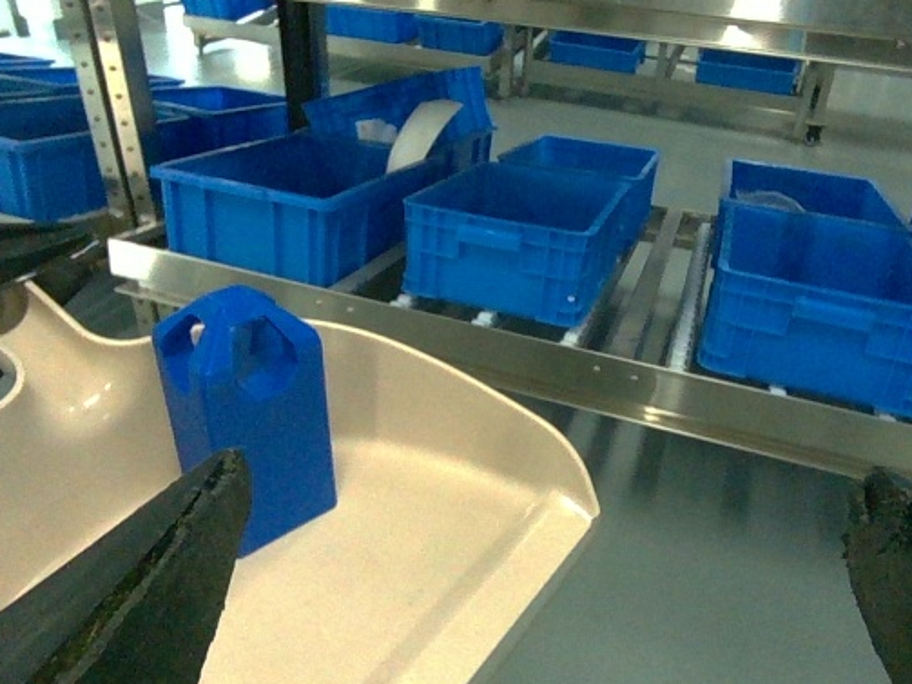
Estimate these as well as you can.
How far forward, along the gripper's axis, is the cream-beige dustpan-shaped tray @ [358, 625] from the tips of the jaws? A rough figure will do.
That'd be 9 centimeters.
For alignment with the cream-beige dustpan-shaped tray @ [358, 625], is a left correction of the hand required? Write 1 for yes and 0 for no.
1
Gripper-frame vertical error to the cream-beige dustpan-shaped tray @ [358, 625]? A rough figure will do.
Move the gripper 15 centimeters down.
